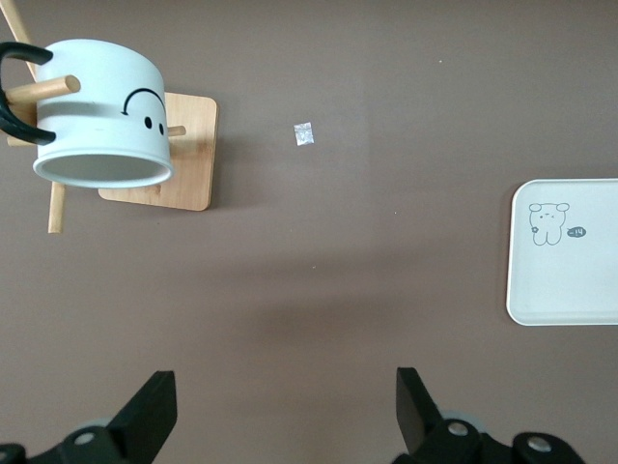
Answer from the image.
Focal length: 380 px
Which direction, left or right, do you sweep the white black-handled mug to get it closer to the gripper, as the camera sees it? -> right
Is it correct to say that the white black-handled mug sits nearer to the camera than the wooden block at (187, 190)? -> yes
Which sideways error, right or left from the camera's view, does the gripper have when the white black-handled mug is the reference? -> right
